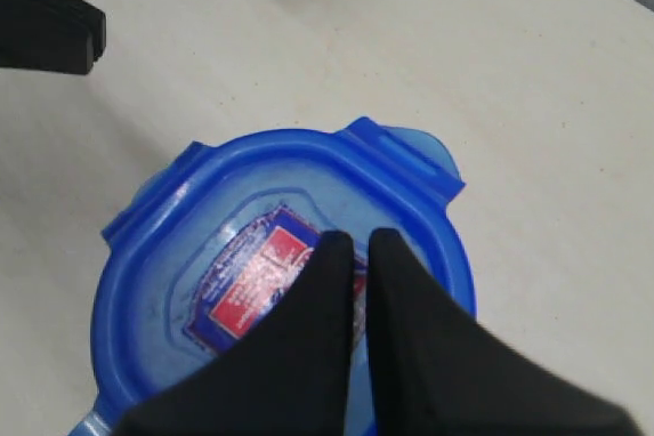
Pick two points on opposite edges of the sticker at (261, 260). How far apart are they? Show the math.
True size: about 3.4 cm
Opposite edges: (198, 342), (296, 216)
Size in the image = sqrt((296 - 198)^2 + (342 - 216)^2) = 160 px
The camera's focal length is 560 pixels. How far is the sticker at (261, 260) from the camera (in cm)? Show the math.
Distance from the camera = focal length * true size / size in the image = 560 * 3.4 / 160 = 11.9 cm
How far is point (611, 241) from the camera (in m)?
0.299
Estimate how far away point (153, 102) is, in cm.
35.3
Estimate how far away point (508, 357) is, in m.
0.070
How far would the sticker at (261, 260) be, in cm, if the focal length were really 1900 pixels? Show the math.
Distance from the camera = focal length * true size / size in the image = 1900 * 3.4 / 160 = 40.4 cm
